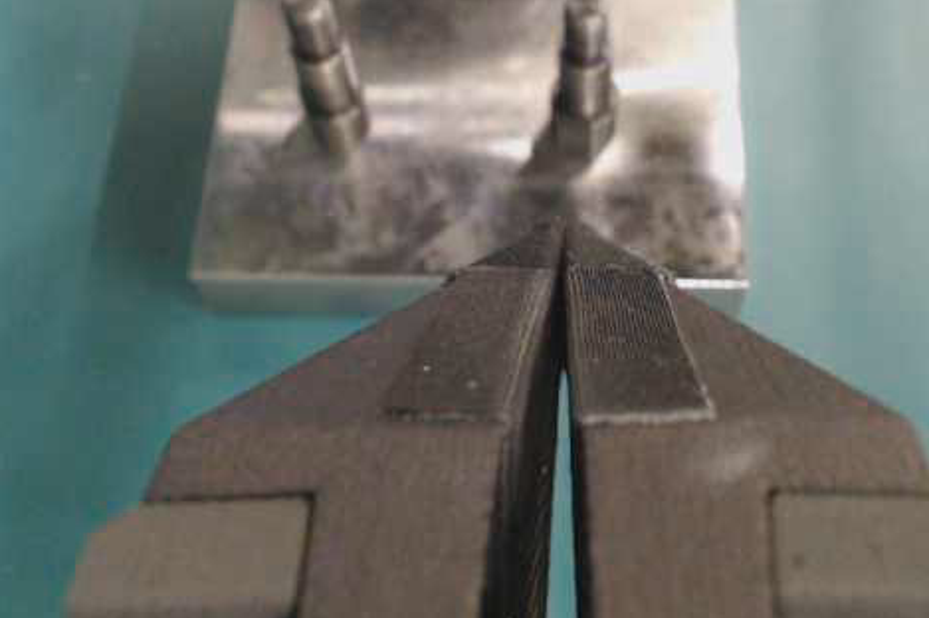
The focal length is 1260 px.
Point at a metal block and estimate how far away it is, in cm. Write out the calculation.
Location: (308, 226)
Endpoints: (212, 146), (741, 146)
Apparent size = 741 - 212 = 529 px
Physical size: about 14.5 cm
Distance = focal length * physical size / apparent size = 1260 * 14.5 / 529 = 34.5 cm
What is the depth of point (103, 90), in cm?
37.9
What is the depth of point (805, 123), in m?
0.374
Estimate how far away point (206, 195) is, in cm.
33.8
